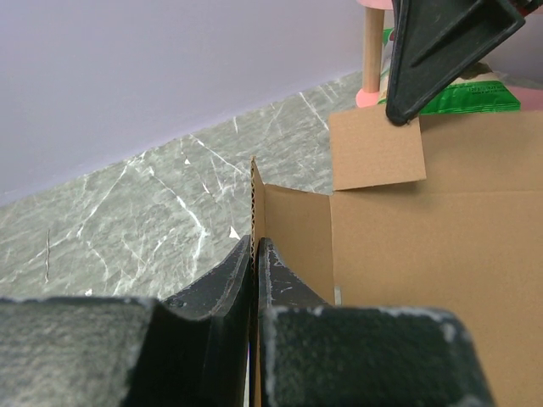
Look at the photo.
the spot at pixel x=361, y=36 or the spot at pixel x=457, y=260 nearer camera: The spot at pixel x=457, y=260.
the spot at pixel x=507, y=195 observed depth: 9 in.
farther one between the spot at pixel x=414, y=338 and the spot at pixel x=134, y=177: The spot at pixel x=134, y=177.
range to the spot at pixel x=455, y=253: 9 in.
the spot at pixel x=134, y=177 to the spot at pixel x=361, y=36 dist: 21 in.
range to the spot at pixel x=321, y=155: 20 in.
